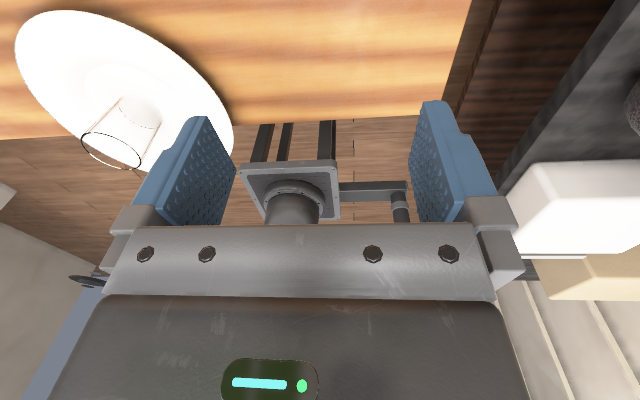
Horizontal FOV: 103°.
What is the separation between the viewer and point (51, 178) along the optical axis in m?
2.057

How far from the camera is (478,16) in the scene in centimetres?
103.2

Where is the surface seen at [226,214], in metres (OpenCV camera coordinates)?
(-0.870, 0.135, 2.390)

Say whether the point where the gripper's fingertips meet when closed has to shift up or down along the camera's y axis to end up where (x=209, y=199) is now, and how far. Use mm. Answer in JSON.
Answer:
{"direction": "down", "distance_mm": 29}

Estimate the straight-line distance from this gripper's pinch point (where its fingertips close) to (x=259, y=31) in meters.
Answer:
0.255

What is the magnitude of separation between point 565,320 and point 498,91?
164.9cm

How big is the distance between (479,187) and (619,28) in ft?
1.727

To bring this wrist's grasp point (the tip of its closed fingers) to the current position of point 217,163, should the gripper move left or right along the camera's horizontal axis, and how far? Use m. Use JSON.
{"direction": "left", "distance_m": 0.048}

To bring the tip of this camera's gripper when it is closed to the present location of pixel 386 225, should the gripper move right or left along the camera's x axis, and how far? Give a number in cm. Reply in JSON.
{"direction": "right", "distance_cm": 2.0}

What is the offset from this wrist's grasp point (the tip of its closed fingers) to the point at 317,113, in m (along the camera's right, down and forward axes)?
(-0.001, -0.103, 0.266)

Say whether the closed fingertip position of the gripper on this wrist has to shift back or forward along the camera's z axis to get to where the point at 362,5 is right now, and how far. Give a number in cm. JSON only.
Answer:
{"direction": "forward", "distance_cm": 15.1}

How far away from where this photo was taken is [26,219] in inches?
104.70

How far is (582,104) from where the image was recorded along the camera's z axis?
459 mm

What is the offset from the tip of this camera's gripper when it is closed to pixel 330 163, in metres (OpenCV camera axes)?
(0.022, -0.037, 0.339)

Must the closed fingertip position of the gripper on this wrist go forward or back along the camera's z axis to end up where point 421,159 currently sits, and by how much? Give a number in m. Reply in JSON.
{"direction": "back", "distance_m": 0.019}

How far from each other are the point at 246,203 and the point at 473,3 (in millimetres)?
1910

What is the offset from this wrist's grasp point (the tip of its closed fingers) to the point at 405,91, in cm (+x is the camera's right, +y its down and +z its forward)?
(12.2, -12.2, 23.0)

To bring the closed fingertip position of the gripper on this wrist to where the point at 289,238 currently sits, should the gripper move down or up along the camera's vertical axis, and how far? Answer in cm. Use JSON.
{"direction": "down", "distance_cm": 4.0}

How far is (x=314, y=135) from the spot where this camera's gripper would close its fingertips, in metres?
1.489

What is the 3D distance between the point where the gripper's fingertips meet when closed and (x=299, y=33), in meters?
0.244
